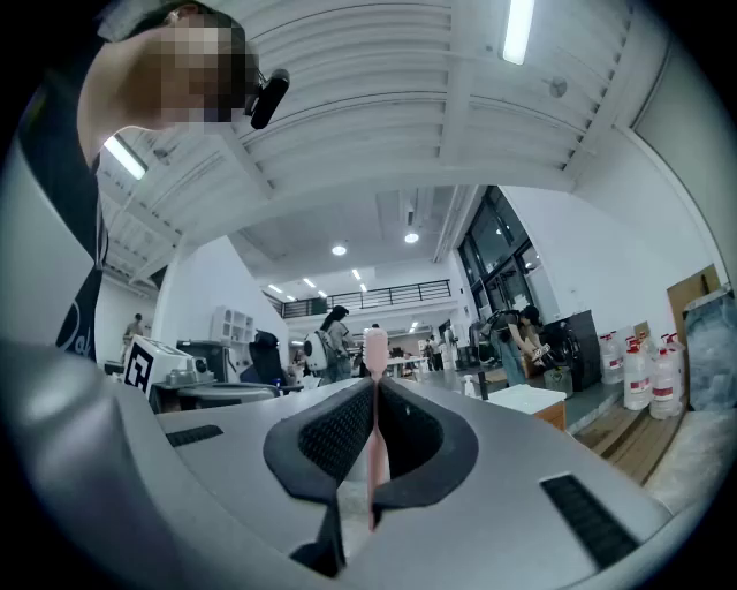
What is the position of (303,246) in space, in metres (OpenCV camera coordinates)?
(-3.139, -2.053, 7.034)

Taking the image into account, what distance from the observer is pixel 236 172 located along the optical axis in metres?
1.23

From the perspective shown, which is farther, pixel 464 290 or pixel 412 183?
pixel 464 290

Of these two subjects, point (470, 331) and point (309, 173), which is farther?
point (470, 331)

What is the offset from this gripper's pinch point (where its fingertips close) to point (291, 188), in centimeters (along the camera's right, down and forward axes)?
(-86.4, -114.3, 142.4)

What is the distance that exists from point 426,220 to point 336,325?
5.43 meters

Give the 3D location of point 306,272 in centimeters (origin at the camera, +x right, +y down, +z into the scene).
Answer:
(-316.4, -95.4, 758.6)

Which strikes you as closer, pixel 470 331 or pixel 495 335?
pixel 495 335

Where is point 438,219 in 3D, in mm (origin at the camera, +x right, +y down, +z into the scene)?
(2353, -2785, 6026)

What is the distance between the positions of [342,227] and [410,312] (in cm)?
435.6

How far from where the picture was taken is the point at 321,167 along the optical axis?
58.43 inches

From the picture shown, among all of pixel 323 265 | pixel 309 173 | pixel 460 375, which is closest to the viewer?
pixel 309 173

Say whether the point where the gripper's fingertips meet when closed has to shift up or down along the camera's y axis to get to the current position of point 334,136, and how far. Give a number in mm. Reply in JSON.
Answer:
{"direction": "up", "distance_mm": 1478}

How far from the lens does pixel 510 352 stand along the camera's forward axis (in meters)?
1.75

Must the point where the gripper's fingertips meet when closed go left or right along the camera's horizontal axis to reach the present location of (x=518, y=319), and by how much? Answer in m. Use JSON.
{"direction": "right", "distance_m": 1.728}

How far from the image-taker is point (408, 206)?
4846 millimetres

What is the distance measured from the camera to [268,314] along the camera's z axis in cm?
449.0

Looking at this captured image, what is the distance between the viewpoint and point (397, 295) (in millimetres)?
7384

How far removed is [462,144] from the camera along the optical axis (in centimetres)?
131.8

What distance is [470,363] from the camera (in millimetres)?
5416

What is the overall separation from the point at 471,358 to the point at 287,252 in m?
8.71

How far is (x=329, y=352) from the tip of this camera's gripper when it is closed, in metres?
1.95

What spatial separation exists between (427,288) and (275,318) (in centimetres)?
594.6

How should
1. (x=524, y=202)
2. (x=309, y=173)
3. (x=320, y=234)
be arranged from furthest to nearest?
(x=320, y=234) → (x=524, y=202) → (x=309, y=173)

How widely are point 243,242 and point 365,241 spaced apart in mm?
5276

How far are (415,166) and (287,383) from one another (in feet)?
8.50

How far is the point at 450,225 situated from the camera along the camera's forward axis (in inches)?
219.58
